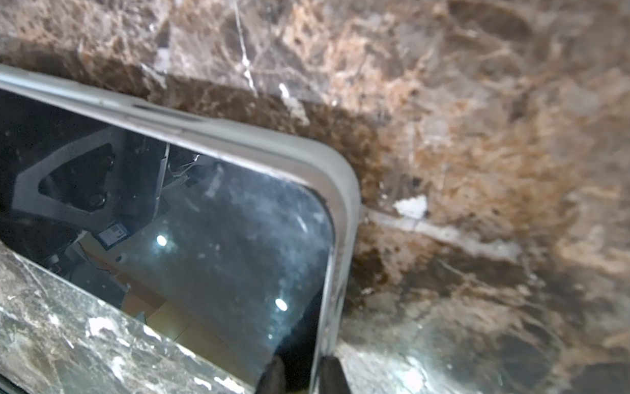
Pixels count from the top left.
Now find how far the surface at 395,385 is from the surface at 448,269. Measure in millimetres.
The surface at 448,269 and the surface at 395,385 sit about 43 mm from each other.

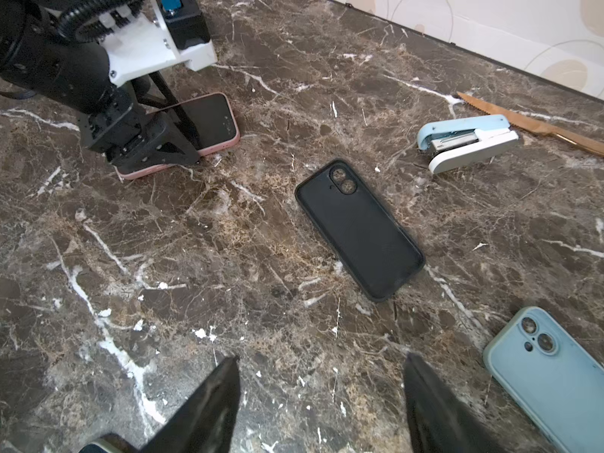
Now find how far the surface at 446,46 is from the surface at 108,115. Measure in millimetres.
The surface at 108,115 and the surface at 446,46 sit about 437 mm from each other.

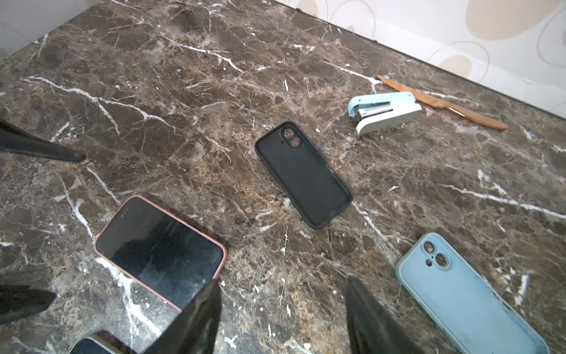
Now find how far the surface at 306,273 is from the surface at 457,64. Measure in millimetres.
The surface at 457,64 and the surface at 306,273 sit about 469 mm from each other.

